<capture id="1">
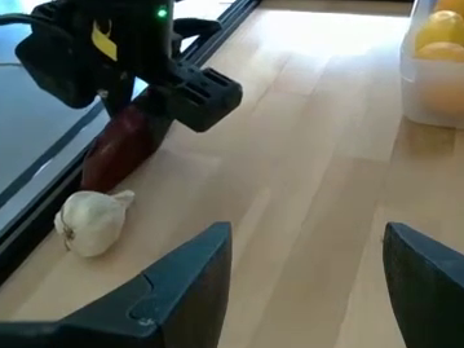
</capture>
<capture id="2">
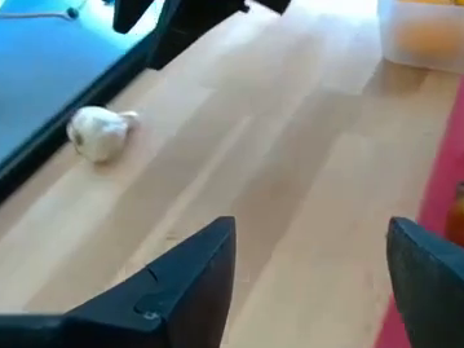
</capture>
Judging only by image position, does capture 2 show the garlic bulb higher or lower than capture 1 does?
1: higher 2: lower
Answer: 1
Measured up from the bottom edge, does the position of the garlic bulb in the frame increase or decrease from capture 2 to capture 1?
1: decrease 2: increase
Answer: 1
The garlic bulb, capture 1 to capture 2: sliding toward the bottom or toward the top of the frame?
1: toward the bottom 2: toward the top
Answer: 2
